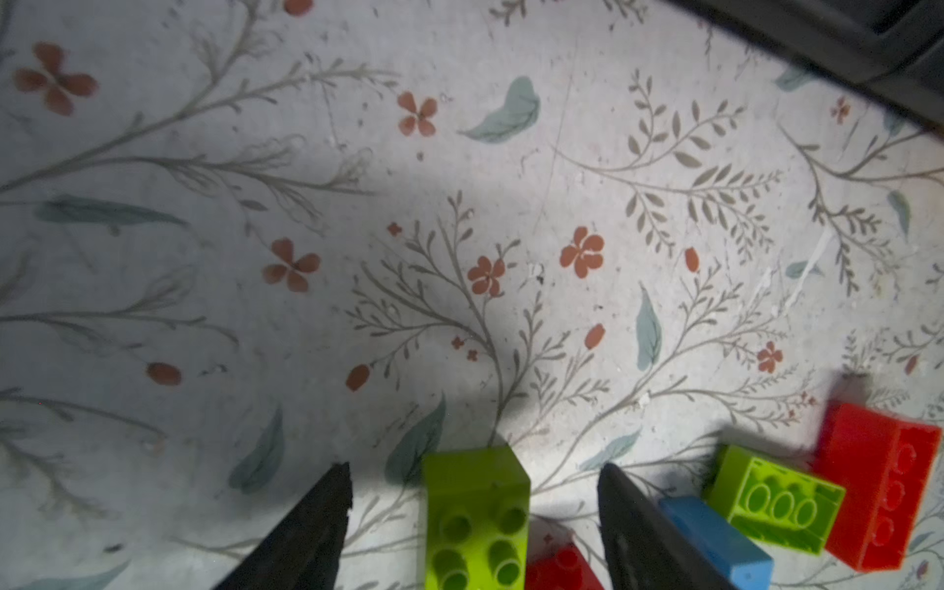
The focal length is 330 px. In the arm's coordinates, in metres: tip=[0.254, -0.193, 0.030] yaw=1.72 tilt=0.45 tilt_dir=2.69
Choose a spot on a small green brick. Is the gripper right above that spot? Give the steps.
Small green brick: at (475, 515)
Where the gripper would land: (469, 475)
Offset right in the image ≈ 0.001 m
Offset up in the image ≈ -0.009 m
Image right, in the arm's axes = (cos(yaw), sin(yaw)) = (cos(1.72), sin(1.72)) = (-0.149, 0.989)
Image up, in the arm's axes = (-sin(yaw), cos(yaw)) = (-0.989, -0.149)
Move = offset right · image right + offset up · image up = 0.001 · (-0.149, 0.989) + (-0.009) · (-0.989, -0.149) = (0.009, 0.002) m
Goal = tip + move = (0.254, -0.193) + (0.009, 0.002) = (0.263, -0.191) m
Distance to move = √(0.009² + 0.002²) = 0.009 m
Lined up (within 0.02 m)? 0.009 < 0.02, so yes
